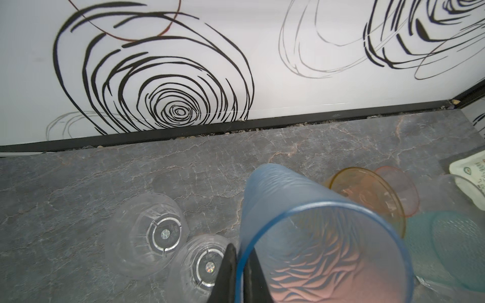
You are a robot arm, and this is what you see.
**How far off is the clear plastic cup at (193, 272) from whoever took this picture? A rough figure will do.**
26 cm.

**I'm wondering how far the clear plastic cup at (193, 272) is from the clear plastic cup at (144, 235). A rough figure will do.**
9 cm.

